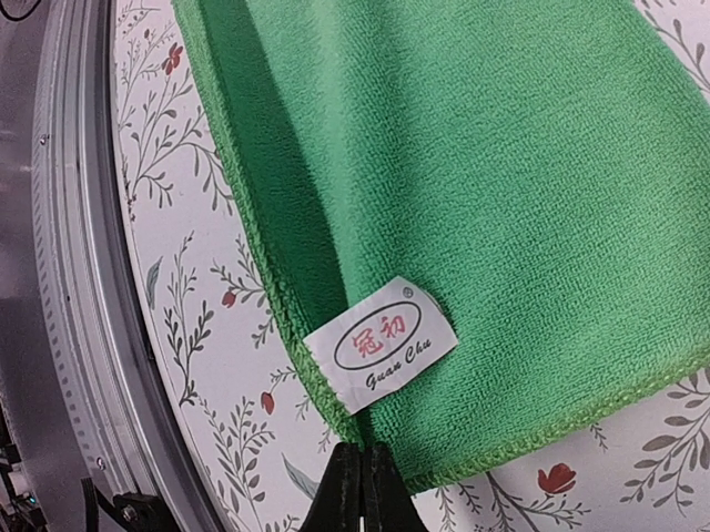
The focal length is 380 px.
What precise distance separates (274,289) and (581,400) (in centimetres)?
10.0

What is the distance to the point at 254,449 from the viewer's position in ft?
0.468

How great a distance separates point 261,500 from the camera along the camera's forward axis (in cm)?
14.3

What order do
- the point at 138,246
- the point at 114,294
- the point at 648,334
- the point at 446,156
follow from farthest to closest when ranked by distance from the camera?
the point at 114,294 > the point at 138,246 > the point at 446,156 > the point at 648,334

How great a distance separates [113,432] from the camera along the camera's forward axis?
7.79 inches

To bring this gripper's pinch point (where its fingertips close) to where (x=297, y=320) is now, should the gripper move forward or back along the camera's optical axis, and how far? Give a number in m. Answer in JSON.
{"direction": "forward", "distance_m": 0.025}

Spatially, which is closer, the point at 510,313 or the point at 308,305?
the point at 510,313

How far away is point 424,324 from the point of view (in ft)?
0.353

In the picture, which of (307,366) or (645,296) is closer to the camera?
(645,296)

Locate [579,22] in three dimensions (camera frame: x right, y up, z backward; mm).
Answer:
(69, 75, -87)

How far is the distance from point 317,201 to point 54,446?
0.386 meters

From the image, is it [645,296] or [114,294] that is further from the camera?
[114,294]

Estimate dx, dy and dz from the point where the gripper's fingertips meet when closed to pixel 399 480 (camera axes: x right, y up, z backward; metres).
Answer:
(0.008, 0.006, 0.022)

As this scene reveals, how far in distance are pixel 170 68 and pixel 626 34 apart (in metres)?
0.205

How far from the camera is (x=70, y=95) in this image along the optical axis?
0.766 feet

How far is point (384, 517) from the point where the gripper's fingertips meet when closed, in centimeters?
3.4

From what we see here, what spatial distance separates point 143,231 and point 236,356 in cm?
8.6

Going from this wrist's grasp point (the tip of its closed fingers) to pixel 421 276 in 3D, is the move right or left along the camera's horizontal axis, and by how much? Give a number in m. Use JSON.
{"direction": "right", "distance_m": 0.018}

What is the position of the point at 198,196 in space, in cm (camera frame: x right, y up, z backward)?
(-6.9, 2.9, -15.4)

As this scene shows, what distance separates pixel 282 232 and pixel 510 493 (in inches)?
4.55

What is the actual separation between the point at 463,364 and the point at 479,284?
0.078 ft

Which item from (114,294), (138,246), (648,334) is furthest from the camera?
(114,294)

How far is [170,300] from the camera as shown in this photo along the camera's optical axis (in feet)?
0.535

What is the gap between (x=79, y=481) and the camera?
0.799ft

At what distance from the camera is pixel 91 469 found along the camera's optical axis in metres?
0.223

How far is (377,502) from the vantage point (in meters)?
0.065

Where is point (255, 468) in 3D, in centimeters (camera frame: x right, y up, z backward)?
(-4.4, -8.8, -14.3)
